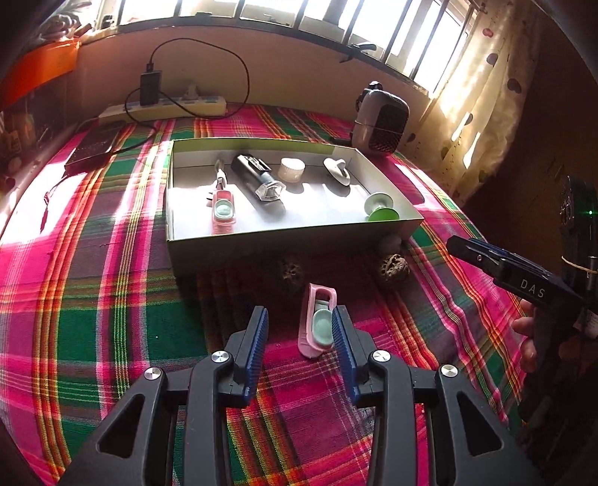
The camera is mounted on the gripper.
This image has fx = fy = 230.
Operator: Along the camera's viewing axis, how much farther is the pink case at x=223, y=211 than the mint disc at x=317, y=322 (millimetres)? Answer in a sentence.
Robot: Depth-wise, the pink case at x=223, y=211 exceeds the mint disc at x=317, y=322 by 31 mm.
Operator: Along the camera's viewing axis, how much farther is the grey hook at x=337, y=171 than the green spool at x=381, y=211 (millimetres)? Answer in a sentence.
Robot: Depth-wise, the grey hook at x=337, y=171 exceeds the green spool at x=381, y=211 by 49 mm.
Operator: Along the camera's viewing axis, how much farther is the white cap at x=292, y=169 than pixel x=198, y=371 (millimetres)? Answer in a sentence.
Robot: Depth-wise, the white cap at x=292, y=169 exceeds pixel x=198, y=371 by 173 mm.
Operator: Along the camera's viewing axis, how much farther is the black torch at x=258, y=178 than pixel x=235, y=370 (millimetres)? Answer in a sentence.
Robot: Depth-wise, the black torch at x=258, y=178 exceeds pixel x=235, y=370 by 135 mm.
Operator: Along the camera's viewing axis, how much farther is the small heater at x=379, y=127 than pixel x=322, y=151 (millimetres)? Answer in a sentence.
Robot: Depth-wise, the small heater at x=379, y=127 exceeds pixel x=322, y=151 by 67 mm.
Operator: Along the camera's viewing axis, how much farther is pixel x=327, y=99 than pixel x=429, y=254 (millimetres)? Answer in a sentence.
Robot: Depth-wise, pixel x=327, y=99 exceeds pixel x=429, y=254 by 272 mm.
